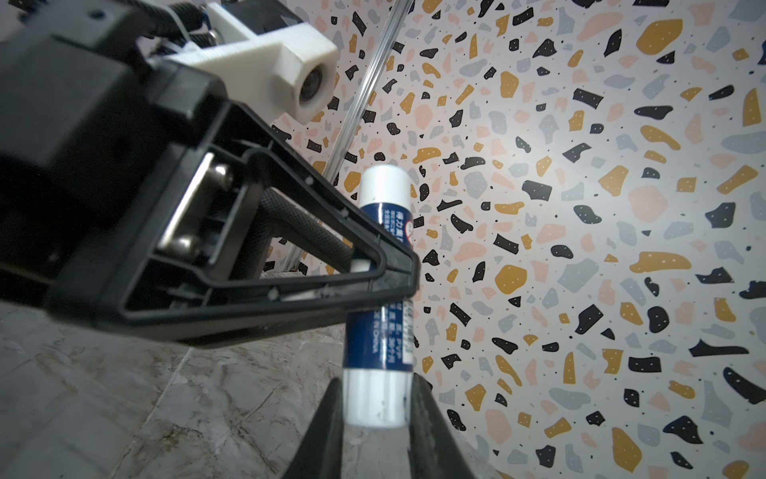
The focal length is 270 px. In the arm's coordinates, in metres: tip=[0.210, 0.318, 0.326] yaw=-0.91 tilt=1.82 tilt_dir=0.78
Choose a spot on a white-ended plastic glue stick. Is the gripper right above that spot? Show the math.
White-ended plastic glue stick: pixel (379, 358)
Going straight down, the gripper lands at: (373, 390)
Offset right in the image ≈ -0.006 m (measured in the arm's xy plane; from this camera angle, the point appears right of the landing spot)
Offset up in the image ≈ -0.006 m (measured in the arm's xy plane; from this camera angle, the point appears above the landing spot)
Image right, in the arm's axes = (cos(yaw), sin(yaw)) = (cos(-0.91), sin(-0.91)) = (0.614, -0.790)
Image up, in the arm's axes = (-sin(yaw), cos(yaw)) = (0.790, 0.614)
Move = offset right * image right + offset up * image up = -0.006 * (0.614, -0.790) + (-0.006) * (0.790, 0.614) = (-0.008, 0.001) m
Target = tip + move = (0.210, 0.318) + (-0.008, 0.001) = (0.202, 0.319) m
Distance to move = sqrt((-0.008)^2 + 0.001^2) = 0.008 m
Lined up (within 0.02 m)? 0.008 < 0.02, so yes
